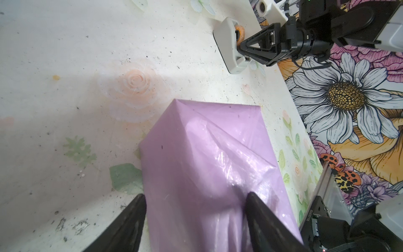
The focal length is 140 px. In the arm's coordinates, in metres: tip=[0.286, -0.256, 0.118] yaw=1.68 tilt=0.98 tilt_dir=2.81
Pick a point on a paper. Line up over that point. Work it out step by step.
Paper: pixel (196, 141)
Spot straight below the gripper: (195, 203)
Offset right in the image ≈ -0.009 m
Offset up in the image ≈ 0.034 m
Image right, in the arm's axes = (cos(yaw), sin(yaw)) = (cos(1.68), sin(1.68)) = (-0.109, 0.994)
Image up, in the arm's axes = (-sin(yaw), cos(yaw)) = (-0.994, -0.109)
Move = offset right * image right + offset up * image up = -0.009 * (-0.109, 0.994) + 0.034 * (-0.994, -0.109) = (-0.033, -0.013) m
Target = tip + move = (0.286, -0.256) + (-0.033, -0.013) = (0.253, -0.269) m
Length of the move = sqrt((-0.033)^2 + (-0.013)^2) = 0.035 m
Lined up already (within 0.02 m)? 0.035 >= 0.02, so no
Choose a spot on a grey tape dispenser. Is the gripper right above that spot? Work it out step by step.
Grey tape dispenser: pixel (229, 43)
Spot straight below the gripper: (195, 203)
Offset right in the image ≈ 0.147 m
Offset up in the image ≈ 0.302 m
Image right, in the arm's axes = (cos(yaw), sin(yaw)) = (cos(1.68), sin(1.68)) = (-0.109, 0.994)
Image up, in the arm's axes = (-sin(yaw), cos(yaw)) = (-0.994, -0.109)
Move = offset right * image right + offset up * image up = 0.147 * (-0.109, 0.994) + 0.302 * (-0.994, -0.109) = (-0.316, 0.113) m
Target = tip + move = (0.286, -0.256) + (-0.316, 0.113) = (-0.030, -0.143) m
Length of the move = sqrt((-0.316)^2 + 0.113^2) = 0.336 m
Lined up (within 0.02 m)? 0.336 >= 0.02, so no
